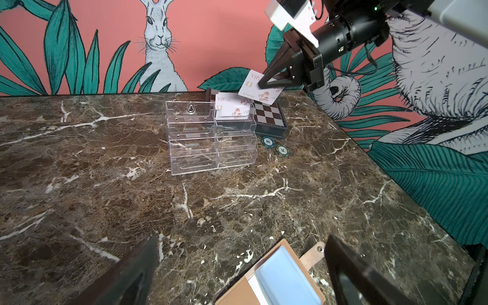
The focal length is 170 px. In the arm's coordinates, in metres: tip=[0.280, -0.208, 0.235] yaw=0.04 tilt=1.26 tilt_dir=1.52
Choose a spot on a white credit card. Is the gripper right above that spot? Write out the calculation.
White credit card: at (265, 95)
Spot straight below the gripper: (196, 298)
Offset right in the picture ≈ 0.079 m
Offset up in the picture ≈ 0.292 m
Picture right, in the arm's axes = (cos(yaw), sin(yaw)) = (cos(0.04), sin(0.04)) = (0.999, 0.040)
Picture up, in the arm's axes = (-sin(yaw), cos(yaw)) = (-0.040, 0.999)
Move = offset right * picture right + offset up * picture up = 0.079 * (0.999, 0.040) + 0.292 * (-0.040, 0.999) = (0.067, 0.295) m
Goal = tip + move = (0.280, -0.208) + (0.067, 0.295) = (0.347, 0.087) m
Length of the move = sqrt(0.067^2 + 0.295^2) = 0.303 m
Lined up (within 0.02 m)? 0.303 >= 0.02, so no
